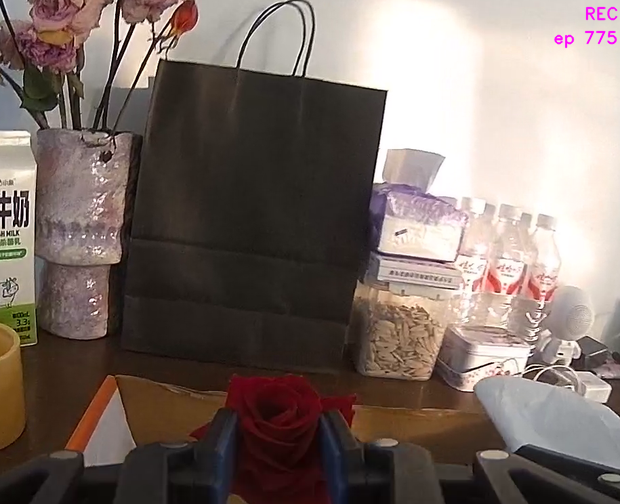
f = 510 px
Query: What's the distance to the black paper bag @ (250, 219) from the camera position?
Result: 21.1 inches
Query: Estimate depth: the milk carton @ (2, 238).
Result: 17.6 inches
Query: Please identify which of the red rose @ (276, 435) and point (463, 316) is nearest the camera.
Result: The red rose @ (276, 435)
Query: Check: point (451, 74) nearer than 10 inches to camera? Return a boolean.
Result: False
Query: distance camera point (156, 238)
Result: 20.7 inches
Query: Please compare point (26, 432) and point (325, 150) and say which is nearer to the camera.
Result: Point (26, 432)
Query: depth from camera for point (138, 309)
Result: 21.0 inches
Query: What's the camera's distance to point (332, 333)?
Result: 22.1 inches
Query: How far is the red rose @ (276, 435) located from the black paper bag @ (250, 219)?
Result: 16.2 inches
